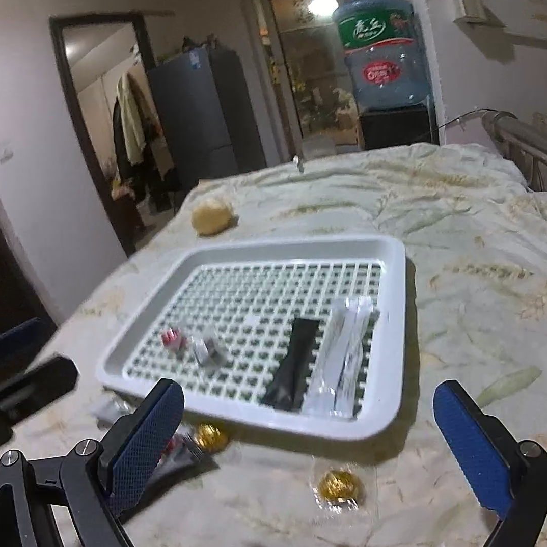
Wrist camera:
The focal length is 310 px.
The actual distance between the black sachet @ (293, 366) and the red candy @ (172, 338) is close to 0.141 m.
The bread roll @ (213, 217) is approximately 0.084 m in width.
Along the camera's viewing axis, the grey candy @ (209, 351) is 0.287 m out.
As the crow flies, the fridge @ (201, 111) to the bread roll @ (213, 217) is 1.722 m.
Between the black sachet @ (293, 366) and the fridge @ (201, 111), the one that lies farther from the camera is the fridge.
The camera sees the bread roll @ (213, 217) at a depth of 0.552 m.
